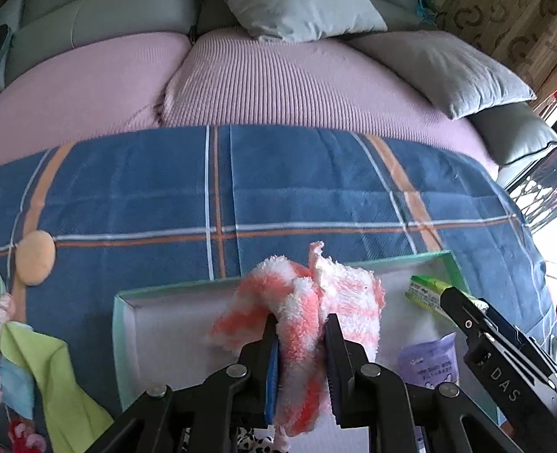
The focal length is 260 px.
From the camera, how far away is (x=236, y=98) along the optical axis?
1.154ft

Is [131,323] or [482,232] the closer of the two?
[131,323]

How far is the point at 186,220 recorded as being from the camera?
21.5 cm

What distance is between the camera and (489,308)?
0.501 ft

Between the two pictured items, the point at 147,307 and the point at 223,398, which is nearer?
the point at 223,398

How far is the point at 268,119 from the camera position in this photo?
342mm

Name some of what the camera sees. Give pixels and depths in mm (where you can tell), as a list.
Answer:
- green cloth (59, 383)
- blue plaid blanket (258, 184): 249 mm
- beige puff (36, 252)
- fluffy pink-and-white striped cloth (301, 303): 110 mm

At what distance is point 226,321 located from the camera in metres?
0.124

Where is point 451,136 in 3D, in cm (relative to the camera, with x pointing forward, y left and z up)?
(43.9, -35.7, 20.2)

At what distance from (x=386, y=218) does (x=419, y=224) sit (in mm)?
45

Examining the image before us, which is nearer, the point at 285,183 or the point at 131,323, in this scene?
the point at 131,323

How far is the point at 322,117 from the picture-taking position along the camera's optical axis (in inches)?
14.13

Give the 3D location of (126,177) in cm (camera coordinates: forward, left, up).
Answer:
(22.9, 15.4, 5.3)

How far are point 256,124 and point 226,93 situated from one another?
10.3cm

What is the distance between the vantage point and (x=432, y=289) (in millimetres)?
189

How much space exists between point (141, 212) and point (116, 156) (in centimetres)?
9.3

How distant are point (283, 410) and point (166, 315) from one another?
115mm

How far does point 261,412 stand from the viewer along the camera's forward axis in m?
0.059
